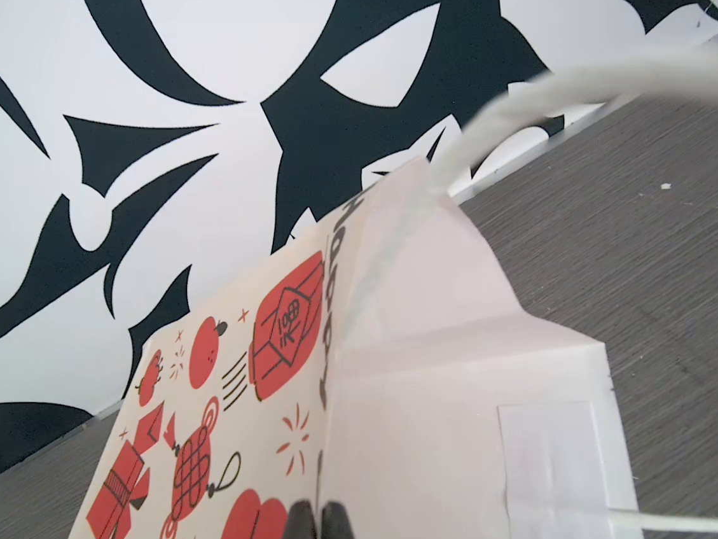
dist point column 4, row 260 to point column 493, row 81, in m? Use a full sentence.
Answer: The estimated distance from point column 493, row 81 to point column 4, row 260 is 0.481 metres.
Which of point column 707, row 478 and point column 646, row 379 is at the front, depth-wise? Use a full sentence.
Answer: Between point column 707, row 478 and point column 646, row 379, the one more in the foreground is point column 707, row 478.
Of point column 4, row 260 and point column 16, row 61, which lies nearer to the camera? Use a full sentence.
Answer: Checking point column 4, row 260 against point column 16, row 61, the one with less depth is point column 16, row 61.
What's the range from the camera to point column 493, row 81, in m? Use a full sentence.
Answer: Along the camera's viewing axis, point column 493, row 81 is 0.450 metres out.
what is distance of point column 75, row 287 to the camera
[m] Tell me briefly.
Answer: Point column 75, row 287 is at a depth of 0.376 metres.
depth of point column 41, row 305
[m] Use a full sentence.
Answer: Along the camera's viewing axis, point column 41, row 305 is 0.370 metres out.
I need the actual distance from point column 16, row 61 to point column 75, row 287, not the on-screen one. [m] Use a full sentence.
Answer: The 3D distance between point column 16, row 61 and point column 75, row 287 comes to 0.185 metres.
